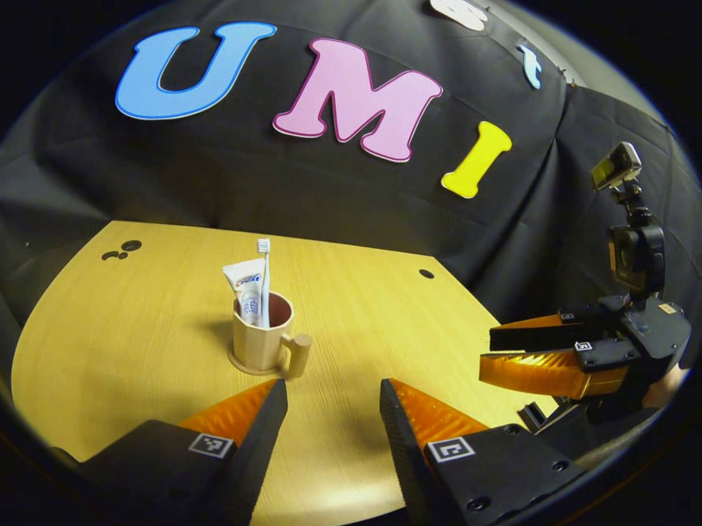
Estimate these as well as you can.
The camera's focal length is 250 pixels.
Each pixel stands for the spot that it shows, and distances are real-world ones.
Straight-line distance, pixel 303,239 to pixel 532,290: 0.874m.
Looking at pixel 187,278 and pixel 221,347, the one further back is pixel 187,278.
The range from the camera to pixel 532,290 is 0.785m.
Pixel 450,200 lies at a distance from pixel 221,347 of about 0.765m.
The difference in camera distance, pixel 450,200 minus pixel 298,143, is 0.235m.
